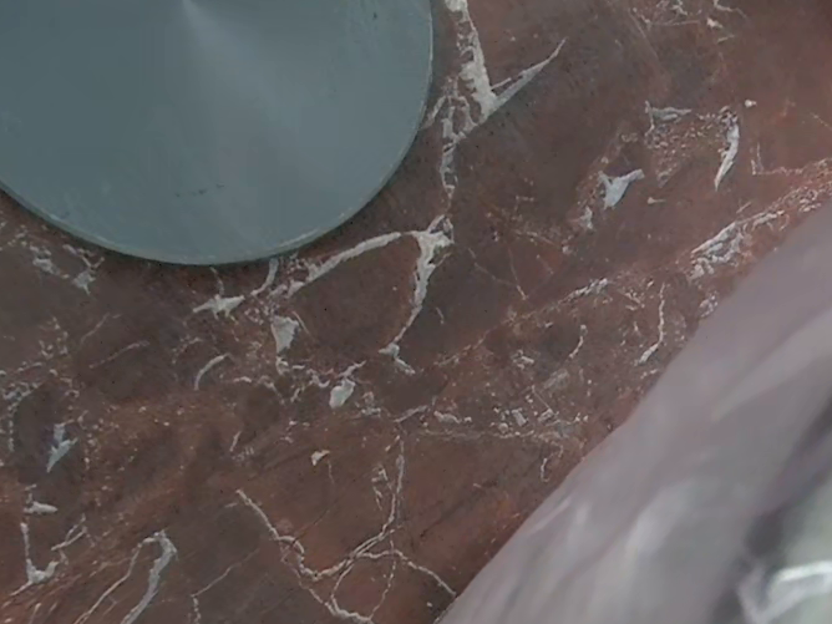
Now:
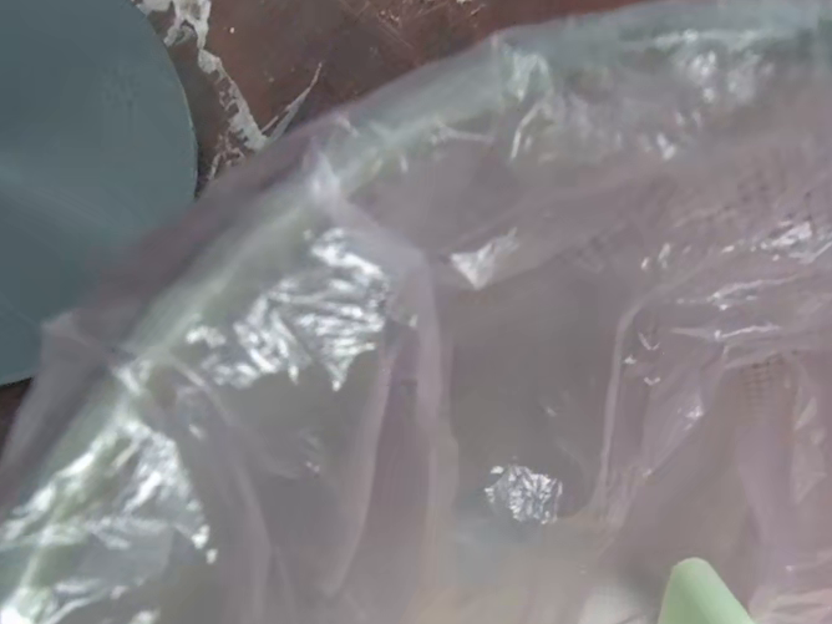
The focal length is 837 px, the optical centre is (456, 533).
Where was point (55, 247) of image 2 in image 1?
[263, 136]
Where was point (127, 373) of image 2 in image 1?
out of view
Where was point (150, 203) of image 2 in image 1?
[370, 123]
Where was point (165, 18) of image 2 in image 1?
out of view
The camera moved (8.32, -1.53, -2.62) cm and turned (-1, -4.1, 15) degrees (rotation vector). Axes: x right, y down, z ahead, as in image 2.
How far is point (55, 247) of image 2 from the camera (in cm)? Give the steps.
In image 1: (263, 136)
Lens distortion: small, but non-square pixels can throw off triangulation
Depth ≈ 35.9 cm
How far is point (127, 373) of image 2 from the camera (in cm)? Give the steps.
In image 1: out of view, so can't triangulate
Depth ≈ 9.6 cm
